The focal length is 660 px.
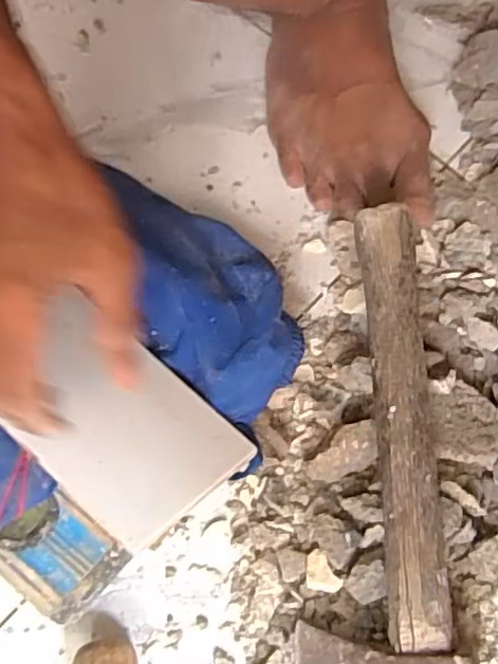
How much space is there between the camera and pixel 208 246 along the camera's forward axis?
1.442ft

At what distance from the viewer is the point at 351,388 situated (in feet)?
1.350

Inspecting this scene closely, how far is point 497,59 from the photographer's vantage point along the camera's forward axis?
0.480 metres

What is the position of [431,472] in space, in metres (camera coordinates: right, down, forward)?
(0.100, 0.076, 0.345)

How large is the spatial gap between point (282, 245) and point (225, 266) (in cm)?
5.4

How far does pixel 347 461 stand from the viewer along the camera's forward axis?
39.0cm

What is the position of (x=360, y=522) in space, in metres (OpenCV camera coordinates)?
(0.066, 0.114, 0.380)

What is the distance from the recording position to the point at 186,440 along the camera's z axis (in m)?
0.382

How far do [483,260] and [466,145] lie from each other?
0.097 metres

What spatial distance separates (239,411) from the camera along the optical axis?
15.48 inches

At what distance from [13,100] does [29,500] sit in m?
0.204

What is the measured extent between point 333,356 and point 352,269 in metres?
0.066

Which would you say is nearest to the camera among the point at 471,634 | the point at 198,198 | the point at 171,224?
the point at 471,634

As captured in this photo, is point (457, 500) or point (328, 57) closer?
point (457, 500)

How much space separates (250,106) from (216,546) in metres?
0.317

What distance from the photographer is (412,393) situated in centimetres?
36.0

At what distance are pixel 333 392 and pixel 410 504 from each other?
0.099 meters

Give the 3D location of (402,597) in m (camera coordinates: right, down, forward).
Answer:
(0.081, 0.141, 0.331)

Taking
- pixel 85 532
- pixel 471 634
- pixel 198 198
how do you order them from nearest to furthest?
pixel 471 634 < pixel 85 532 < pixel 198 198

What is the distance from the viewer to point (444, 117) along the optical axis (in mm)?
495

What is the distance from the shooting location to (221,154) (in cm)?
49.7

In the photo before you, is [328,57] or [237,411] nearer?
[237,411]
